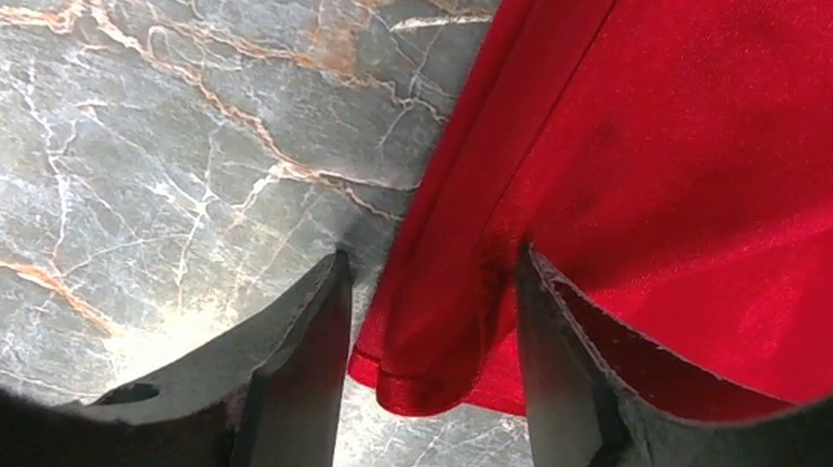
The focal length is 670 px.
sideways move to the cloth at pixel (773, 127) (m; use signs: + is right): 0.069
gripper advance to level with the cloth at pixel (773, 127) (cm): 1.4
